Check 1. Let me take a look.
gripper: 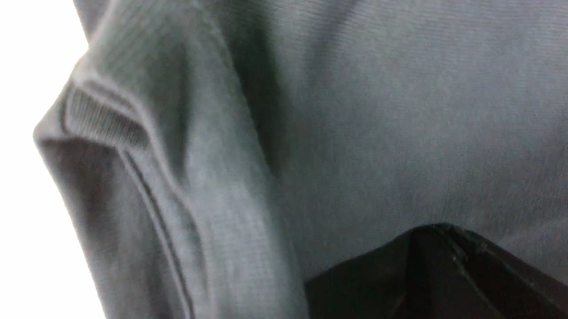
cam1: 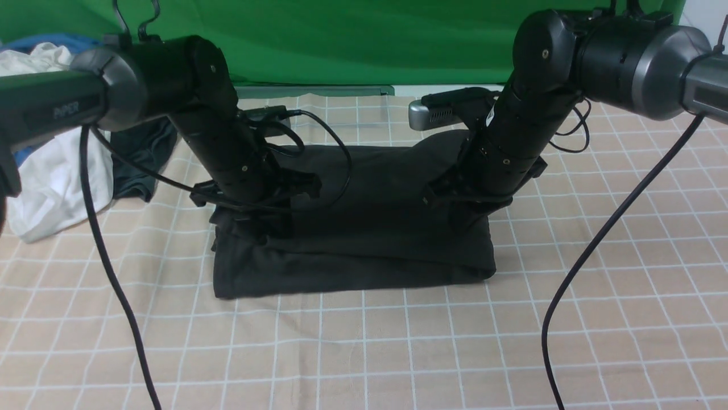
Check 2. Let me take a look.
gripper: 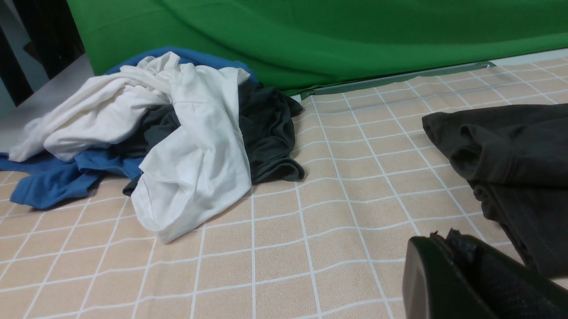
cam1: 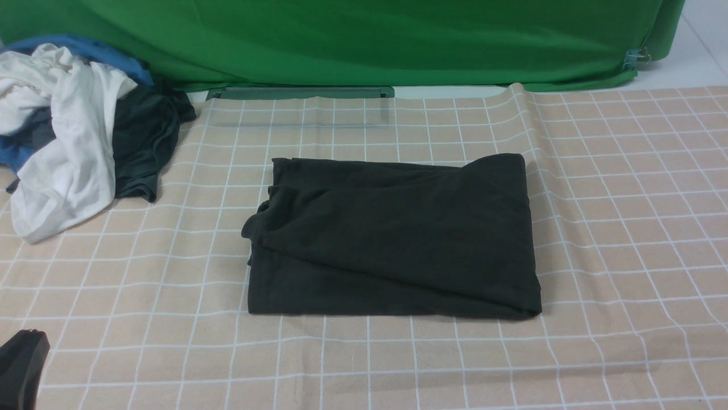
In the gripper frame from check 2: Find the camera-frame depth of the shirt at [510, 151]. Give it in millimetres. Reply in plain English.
Seen from the camera, the shirt at [510, 151] lies at a depth of 308mm.
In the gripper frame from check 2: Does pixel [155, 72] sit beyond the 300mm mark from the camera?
Yes.
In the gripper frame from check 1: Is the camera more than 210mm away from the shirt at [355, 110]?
No.
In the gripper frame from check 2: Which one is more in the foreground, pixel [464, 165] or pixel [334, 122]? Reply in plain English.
Between pixel [464, 165] and pixel [334, 122], the one more in the foreground is pixel [464, 165].
